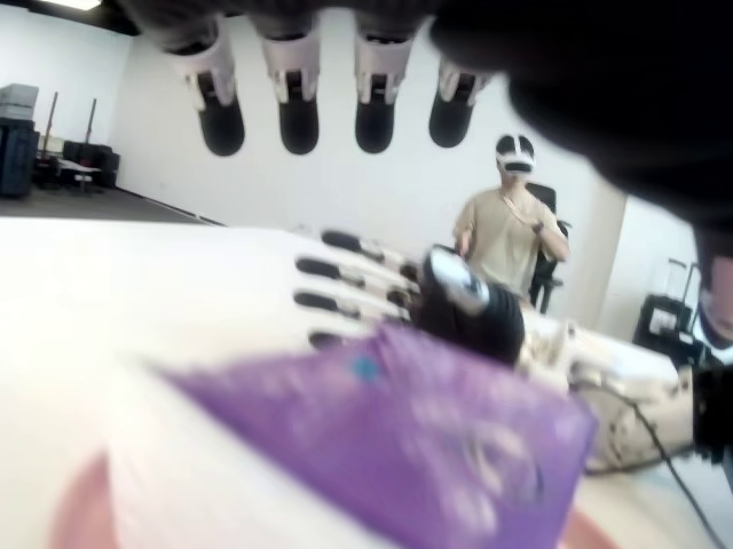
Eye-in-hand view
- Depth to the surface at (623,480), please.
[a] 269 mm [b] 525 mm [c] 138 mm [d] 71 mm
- [a]
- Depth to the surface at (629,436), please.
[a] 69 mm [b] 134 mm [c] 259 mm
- [c]
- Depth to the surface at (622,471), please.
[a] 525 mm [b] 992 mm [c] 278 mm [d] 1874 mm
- [c]
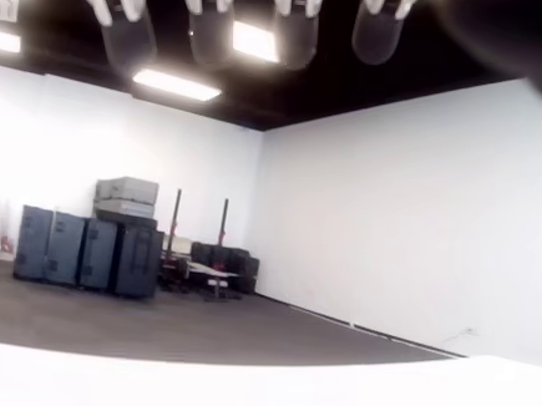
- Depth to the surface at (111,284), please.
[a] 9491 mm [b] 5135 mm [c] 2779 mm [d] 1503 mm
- [b]
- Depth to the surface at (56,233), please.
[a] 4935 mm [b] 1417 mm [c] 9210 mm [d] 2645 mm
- [a]
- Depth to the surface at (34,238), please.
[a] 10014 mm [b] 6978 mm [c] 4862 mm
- [c]
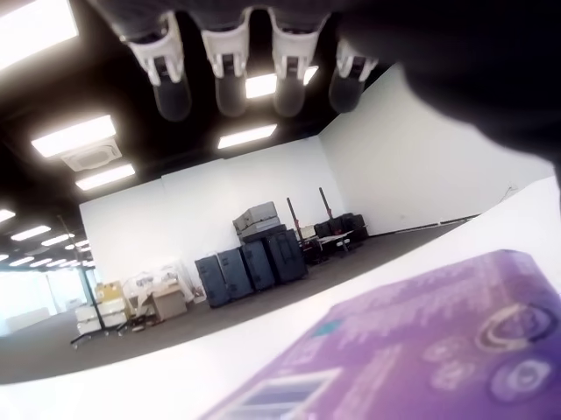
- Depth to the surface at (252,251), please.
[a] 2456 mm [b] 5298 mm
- [b]
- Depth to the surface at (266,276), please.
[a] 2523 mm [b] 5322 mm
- [b]
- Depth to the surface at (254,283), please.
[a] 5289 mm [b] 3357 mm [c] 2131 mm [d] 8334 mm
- [a]
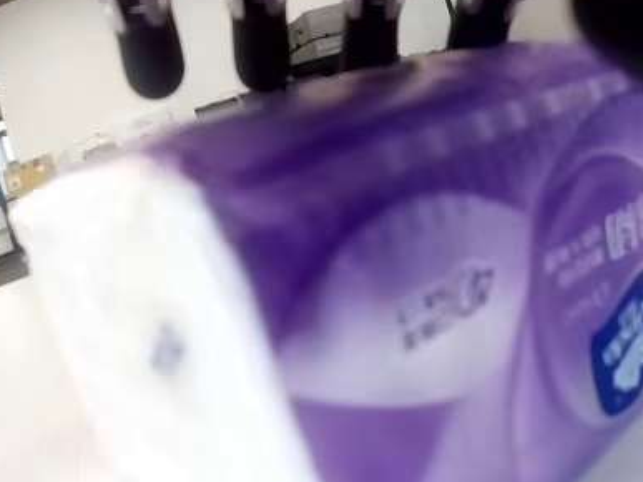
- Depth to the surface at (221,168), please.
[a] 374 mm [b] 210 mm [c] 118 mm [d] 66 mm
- [d]
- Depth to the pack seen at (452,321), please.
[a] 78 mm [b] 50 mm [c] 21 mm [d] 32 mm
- [a]
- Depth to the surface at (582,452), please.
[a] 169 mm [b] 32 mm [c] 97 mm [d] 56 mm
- [c]
